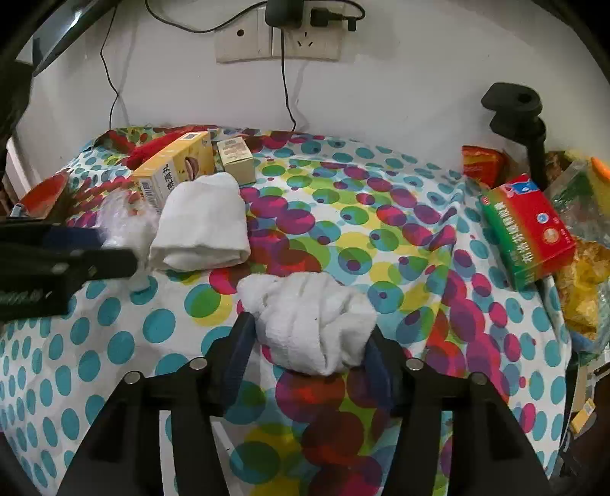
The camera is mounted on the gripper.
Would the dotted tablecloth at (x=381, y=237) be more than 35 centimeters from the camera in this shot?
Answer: no
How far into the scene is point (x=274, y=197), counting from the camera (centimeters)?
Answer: 19.0
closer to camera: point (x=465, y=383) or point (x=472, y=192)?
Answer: point (x=465, y=383)
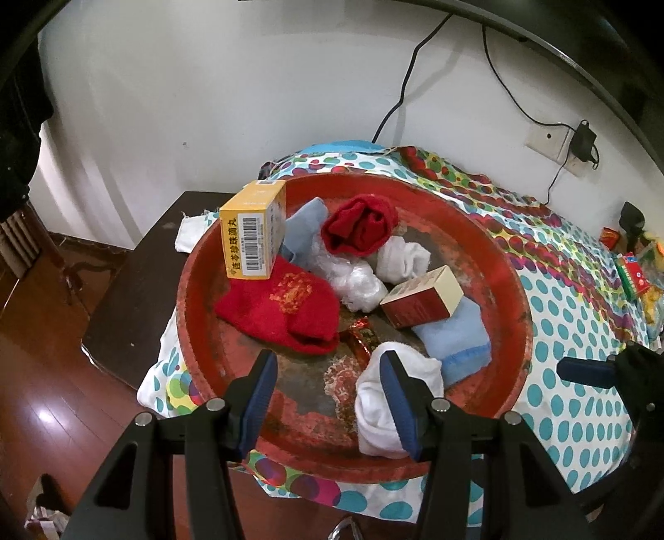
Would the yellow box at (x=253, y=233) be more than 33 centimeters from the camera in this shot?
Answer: no
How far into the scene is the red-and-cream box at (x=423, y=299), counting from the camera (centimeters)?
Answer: 17.6
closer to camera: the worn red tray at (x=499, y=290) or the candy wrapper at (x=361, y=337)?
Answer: candy wrapper
